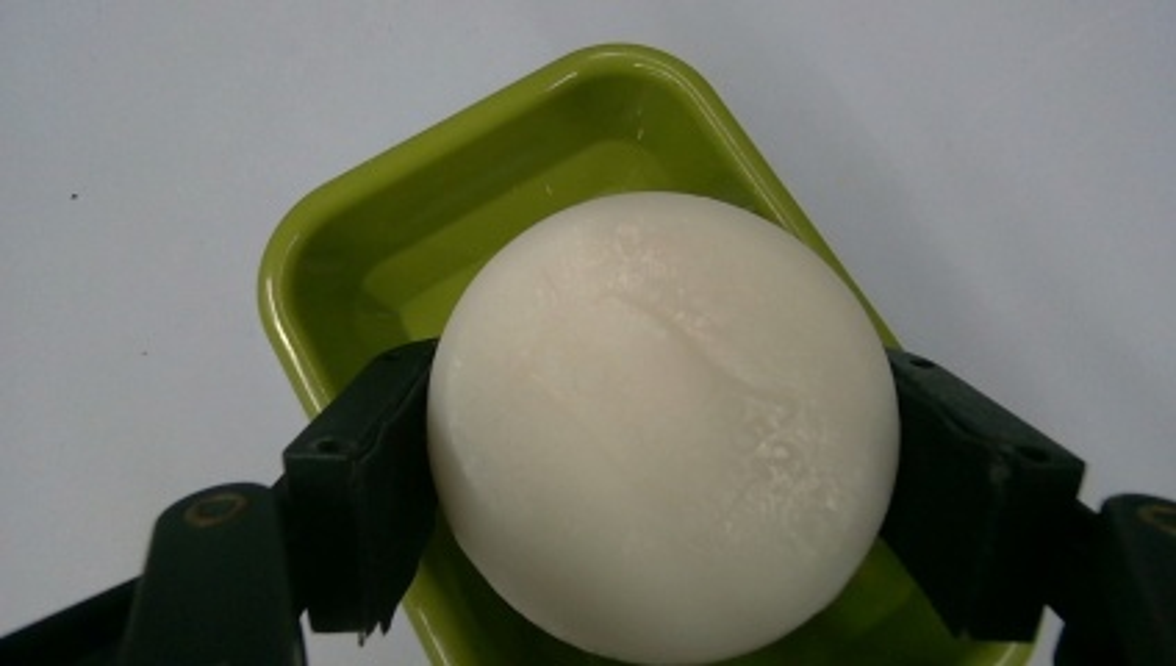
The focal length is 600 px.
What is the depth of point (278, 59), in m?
0.16
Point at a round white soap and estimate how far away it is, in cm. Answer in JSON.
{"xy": [664, 412], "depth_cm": 7.1}
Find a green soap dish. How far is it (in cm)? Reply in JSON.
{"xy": [614, 123], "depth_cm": 12.5}
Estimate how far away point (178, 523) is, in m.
0.06
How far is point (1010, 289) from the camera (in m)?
0.14
